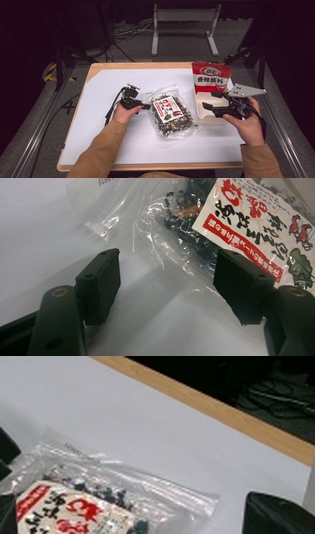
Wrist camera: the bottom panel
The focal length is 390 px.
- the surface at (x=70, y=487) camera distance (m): 0.347
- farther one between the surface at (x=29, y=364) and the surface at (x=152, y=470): surface at (x=29, y=364)
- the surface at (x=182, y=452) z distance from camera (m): 0.440
